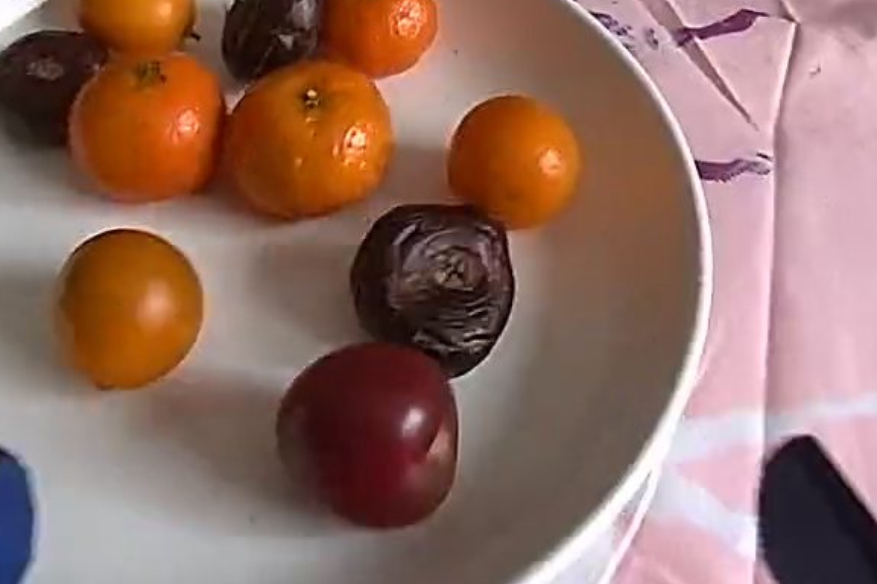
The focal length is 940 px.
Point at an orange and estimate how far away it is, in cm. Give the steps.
Pixel: (309, 136)
Endpoints: (225, 153), (391, 125)
Span in the image = √((391 − 225)² + (153 − 125)²) = 168 px
Physical span ≈ 4.5 cm
Depth = focal length × physical span ÷ span in the image = 940 × 4.5 ÷ 168 = 25.2 cm
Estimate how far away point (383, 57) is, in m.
0.287
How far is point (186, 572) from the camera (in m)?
0.194
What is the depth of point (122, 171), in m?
0.247
